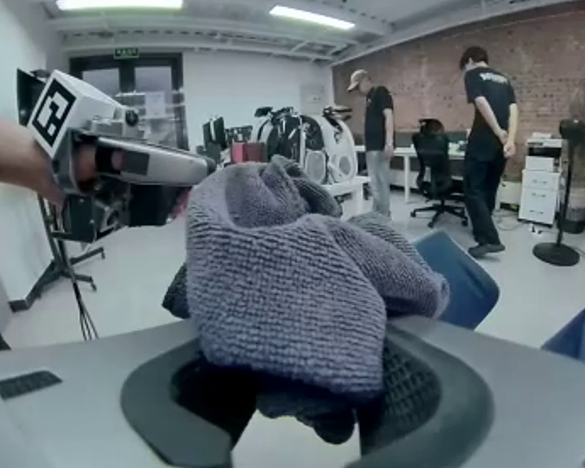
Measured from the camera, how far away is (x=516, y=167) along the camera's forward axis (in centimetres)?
256.6

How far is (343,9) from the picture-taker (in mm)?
2899

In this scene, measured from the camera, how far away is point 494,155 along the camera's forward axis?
1.66m

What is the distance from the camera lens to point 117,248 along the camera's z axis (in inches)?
110.33

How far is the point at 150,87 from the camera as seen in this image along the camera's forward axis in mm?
3678

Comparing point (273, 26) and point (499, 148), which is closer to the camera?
point (499, 148)

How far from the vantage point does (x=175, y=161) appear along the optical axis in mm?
200

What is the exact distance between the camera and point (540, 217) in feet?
7.06

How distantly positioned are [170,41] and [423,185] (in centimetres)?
436.5

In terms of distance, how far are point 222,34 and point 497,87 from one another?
409.7 centimetres

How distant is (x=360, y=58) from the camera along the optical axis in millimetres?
4256

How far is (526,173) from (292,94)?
4336mm

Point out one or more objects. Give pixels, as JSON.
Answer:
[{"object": "grey cloth", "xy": [294, 270]}]

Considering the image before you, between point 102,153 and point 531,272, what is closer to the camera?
point 102,153

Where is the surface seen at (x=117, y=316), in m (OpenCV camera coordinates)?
(-1.248, 0.637, 1.706)

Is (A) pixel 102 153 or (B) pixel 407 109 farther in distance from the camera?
(B) pixel 407 109

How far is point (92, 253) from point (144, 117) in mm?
2589

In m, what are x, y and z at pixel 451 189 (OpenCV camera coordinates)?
(1.723, -0.429, 2.467)
